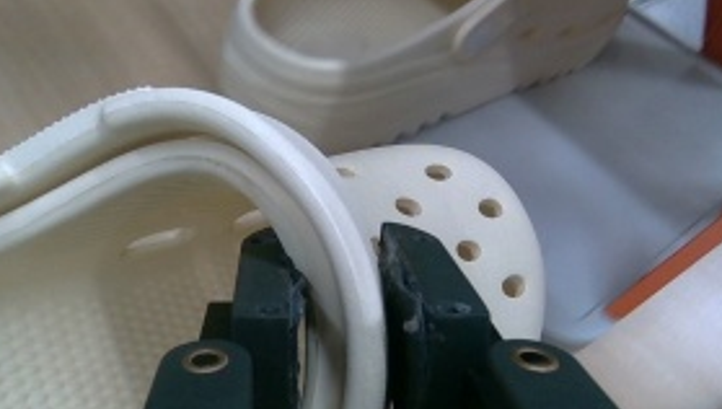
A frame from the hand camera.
Which has the larger depth value, the spot at pixel (363, 366) or the spot at pixel (609, 185)? The spot at pixel (609, 185)
What is the true 3D distance from the spot at pixel (656, 345) to the spot at pixel (58, 319)? Around 24.3 cm
depth check: the spot at pixel (635, 270) beyond the spot at pixel (109, 291)? Answer yes or no. Yes
The spot at pixel (58, 319) or the spot at pixel (718, 384): which one is farther away from the camera? The spot at pixel (718, 384)
What's the depth of the spot at pixel (656, 345) in this frame? Around 25.9 cm
